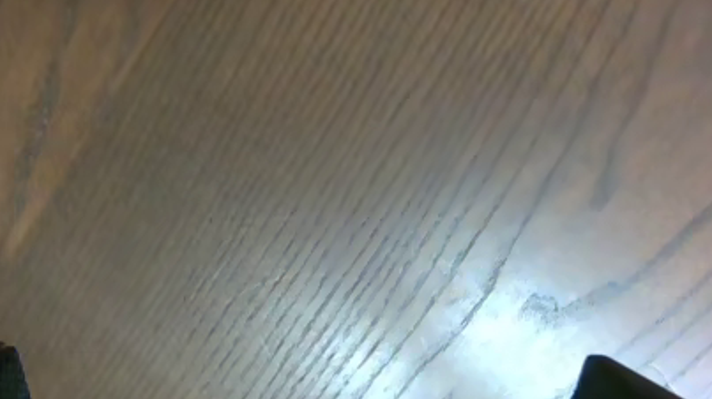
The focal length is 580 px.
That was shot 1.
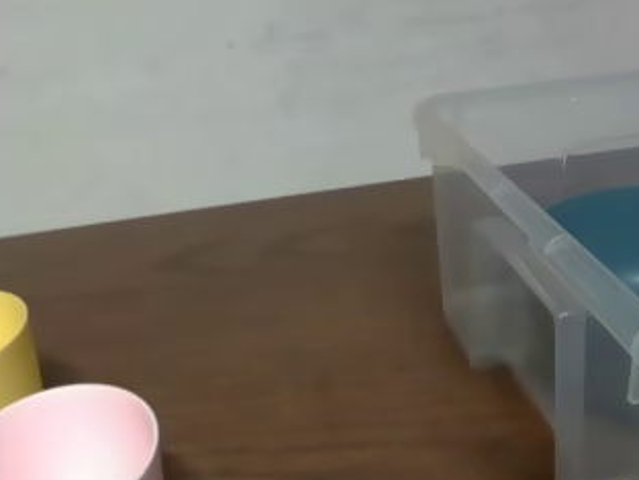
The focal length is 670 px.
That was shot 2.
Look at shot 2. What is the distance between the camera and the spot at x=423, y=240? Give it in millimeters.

Its depth is about 532 mm.

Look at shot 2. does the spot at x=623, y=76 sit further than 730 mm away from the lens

no

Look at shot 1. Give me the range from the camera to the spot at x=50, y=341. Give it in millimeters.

Depth: 219 mm.

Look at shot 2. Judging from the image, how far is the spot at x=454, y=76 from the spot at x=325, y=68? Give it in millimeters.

My estimate is 116 mm.

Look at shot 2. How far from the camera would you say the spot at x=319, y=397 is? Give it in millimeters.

I'd say 373 mm.

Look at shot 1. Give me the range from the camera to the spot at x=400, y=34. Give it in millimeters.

I'd estimate 209 mm.

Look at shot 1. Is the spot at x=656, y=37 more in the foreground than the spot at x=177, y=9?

no

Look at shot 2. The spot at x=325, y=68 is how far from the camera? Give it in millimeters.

I'd estimate 586 mm.

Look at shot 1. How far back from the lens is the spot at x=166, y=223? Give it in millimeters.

That's 214 mm.

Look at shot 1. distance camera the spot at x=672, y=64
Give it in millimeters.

About 229 mm from the camera.

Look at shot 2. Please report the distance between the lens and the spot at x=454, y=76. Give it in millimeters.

Estimated at 607 mm.

